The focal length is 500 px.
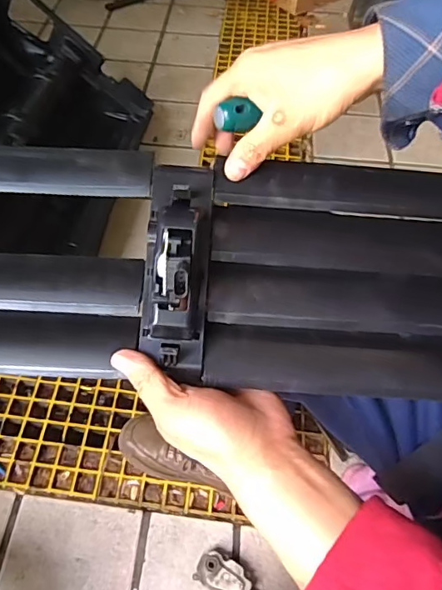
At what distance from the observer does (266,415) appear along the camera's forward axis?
0.363 meters

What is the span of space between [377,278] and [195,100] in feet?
4.132

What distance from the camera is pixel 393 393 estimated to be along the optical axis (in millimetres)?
394

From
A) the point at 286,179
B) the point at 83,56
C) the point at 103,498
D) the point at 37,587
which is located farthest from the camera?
the point at 83,56

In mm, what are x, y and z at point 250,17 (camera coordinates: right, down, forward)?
(100, -1050, 1843)

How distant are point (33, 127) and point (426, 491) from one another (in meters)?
0.991

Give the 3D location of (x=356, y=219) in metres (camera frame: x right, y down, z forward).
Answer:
(0.110, -0.065, 0.422)

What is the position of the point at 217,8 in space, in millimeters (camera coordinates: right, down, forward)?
(-22, -1120, 1891)

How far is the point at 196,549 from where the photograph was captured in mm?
792

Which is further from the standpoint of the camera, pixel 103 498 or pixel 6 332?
pixel 103 498

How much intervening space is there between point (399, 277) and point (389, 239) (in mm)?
32

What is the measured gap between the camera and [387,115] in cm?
38.9

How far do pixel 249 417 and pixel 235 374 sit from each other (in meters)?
0.044

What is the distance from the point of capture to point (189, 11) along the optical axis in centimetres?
188.2

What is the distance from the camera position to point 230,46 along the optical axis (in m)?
1.714

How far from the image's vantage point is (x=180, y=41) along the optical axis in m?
1.743

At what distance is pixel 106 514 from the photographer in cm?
80.8

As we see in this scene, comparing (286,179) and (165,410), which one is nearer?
(165,410)

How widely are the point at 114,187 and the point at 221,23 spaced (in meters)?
1.700

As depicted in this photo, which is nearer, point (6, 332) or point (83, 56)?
point (6, 332)

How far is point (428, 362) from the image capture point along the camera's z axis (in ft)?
1.339

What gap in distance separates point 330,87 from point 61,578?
0.765 m

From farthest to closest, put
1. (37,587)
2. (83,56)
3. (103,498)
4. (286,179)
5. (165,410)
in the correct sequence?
(83,56)
(103,498)
(37,587)
(286,179)
(165,410)
